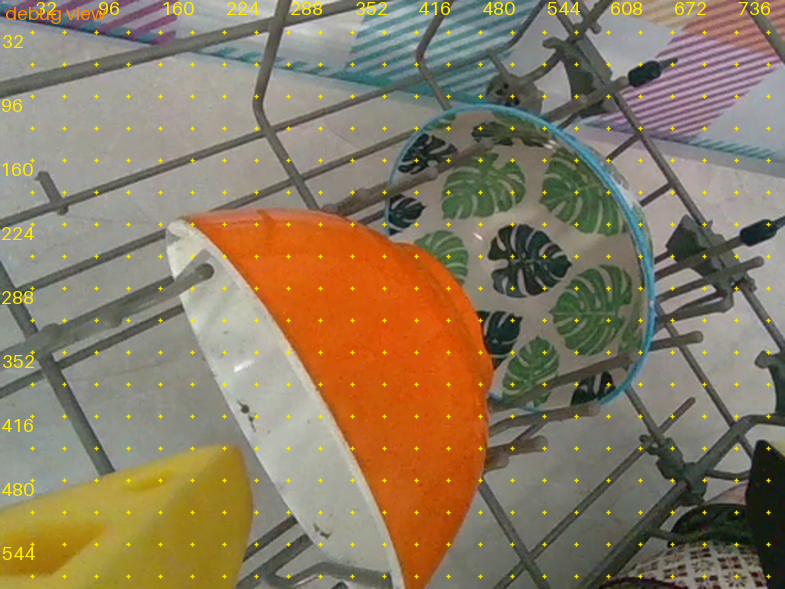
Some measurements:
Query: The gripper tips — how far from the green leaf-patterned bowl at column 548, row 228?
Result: Close to 19.6 cm.
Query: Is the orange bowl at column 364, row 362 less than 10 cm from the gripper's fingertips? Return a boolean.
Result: true
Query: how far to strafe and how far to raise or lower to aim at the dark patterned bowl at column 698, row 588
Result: 6.9 cm right and 13.3 cm down, then it's aligned.
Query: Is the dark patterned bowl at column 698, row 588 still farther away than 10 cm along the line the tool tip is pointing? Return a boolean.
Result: false
